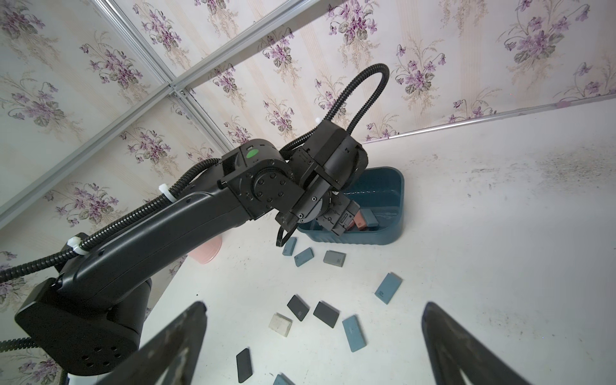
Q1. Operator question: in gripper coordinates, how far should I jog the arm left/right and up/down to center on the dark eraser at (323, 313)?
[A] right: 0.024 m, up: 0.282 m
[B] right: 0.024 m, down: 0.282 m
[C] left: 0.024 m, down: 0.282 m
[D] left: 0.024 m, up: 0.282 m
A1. [B] right: 0.024 m, down: 0.282 m

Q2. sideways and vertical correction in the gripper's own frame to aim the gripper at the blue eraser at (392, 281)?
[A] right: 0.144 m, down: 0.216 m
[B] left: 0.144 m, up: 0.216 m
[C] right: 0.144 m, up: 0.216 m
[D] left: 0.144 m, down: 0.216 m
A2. [A] right: 0.144 m, down: 0.216 m

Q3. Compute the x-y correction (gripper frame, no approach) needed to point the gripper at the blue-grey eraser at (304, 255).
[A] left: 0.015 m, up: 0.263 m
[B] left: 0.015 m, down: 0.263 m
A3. [B] left: 0.015 m, down: 0.263 m

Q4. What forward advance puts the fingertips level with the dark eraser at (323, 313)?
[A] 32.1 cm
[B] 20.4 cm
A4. [B] 20.4 cm

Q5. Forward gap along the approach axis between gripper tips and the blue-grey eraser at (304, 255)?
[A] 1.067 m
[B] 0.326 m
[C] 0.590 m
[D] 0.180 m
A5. [B] 0.326 m

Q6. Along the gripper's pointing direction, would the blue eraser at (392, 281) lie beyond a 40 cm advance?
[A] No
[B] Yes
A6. [A] No

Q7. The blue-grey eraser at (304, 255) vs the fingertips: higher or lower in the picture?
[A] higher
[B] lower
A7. [A] higher

